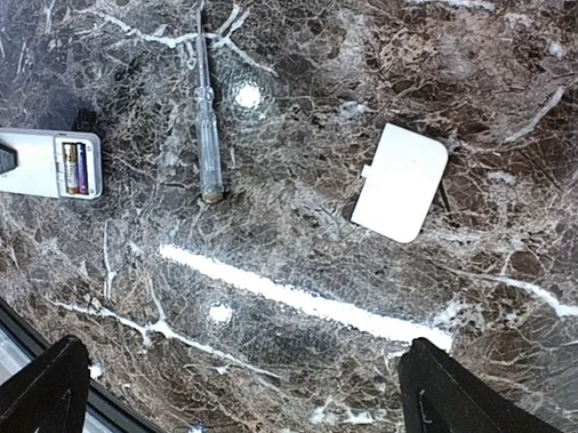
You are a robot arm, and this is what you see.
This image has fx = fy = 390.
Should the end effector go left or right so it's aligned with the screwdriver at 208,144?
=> left
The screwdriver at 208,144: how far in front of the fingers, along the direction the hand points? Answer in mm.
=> 164 mm
